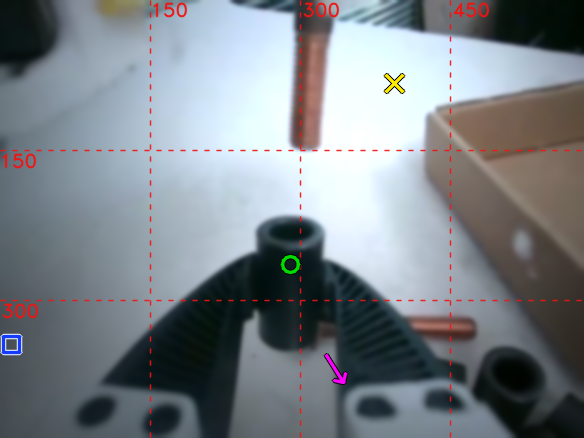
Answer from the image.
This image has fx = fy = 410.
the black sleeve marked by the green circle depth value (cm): 11.5
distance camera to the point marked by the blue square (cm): 19.4
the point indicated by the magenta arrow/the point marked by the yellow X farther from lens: point marked by the yellow X
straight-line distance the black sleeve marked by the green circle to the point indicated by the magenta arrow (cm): 4.1
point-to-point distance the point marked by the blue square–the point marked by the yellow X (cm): 34.0
